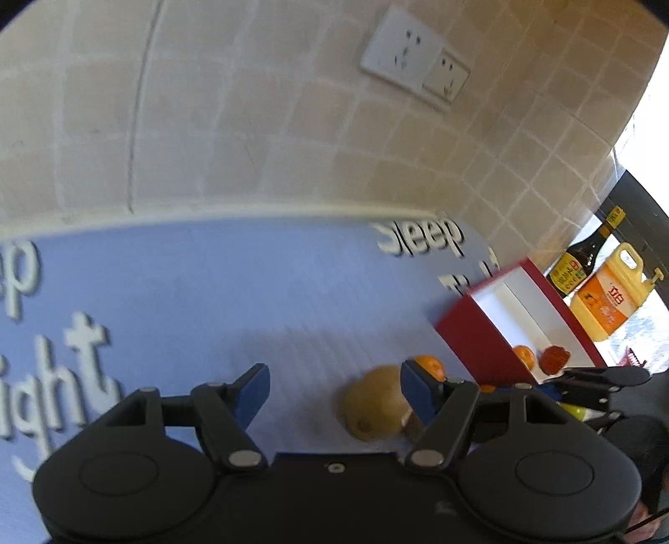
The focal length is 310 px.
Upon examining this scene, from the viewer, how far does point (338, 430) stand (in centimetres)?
23.1

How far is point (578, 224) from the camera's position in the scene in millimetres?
467

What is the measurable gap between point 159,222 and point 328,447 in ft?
0.885

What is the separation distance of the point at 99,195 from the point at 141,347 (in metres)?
0.167

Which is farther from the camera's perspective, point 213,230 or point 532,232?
point 532,232

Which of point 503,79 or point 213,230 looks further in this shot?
point 503,79

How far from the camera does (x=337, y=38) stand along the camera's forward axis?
231 millimetres

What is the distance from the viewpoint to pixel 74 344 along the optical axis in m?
0.174

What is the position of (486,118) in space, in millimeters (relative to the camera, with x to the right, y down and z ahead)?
(254, -289, 418)

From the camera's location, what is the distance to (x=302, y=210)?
0.393 meters

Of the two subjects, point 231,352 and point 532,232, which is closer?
point 231,352

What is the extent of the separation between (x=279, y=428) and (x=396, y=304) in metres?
0.206

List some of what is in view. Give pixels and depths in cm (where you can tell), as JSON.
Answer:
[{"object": "brown fruit", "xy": [374, 404], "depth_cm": 21.5}, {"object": "red box", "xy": [477, 335], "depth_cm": 31.1}, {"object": "yellow oil jug", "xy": [608, 295]}, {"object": "dark sauce bottle", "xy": [581, 262], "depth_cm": 54.0}]

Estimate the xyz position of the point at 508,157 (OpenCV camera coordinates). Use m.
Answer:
(0.300, -0.229, 0.441)

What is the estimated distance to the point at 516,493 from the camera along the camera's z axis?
0.136 feet

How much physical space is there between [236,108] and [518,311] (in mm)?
490

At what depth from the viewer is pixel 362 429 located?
21.9 cm

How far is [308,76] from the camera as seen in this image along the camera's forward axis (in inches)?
10.14
